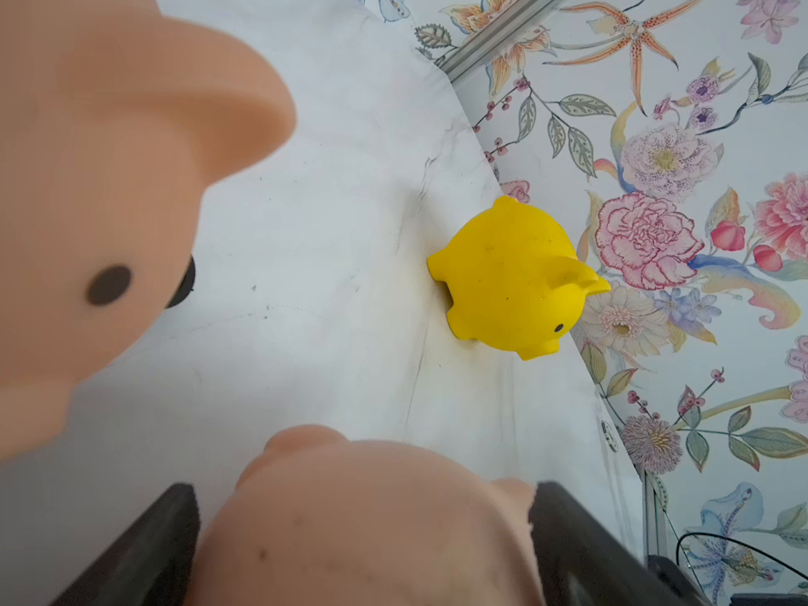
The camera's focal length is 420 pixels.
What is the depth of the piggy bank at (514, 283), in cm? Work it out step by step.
Actual span ≈ 11.0 cm
Opposite edges: (457, 336), (568, 236)
Span in the image = √((568 - 457)² + (336 - 236)²) = 149 px
Distance = focal length · actual span / span in the image = 420 · 11.0 / 149 = 31.0 cm
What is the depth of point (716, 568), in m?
0.650
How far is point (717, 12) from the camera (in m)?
0.600
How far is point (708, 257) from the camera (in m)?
0.626
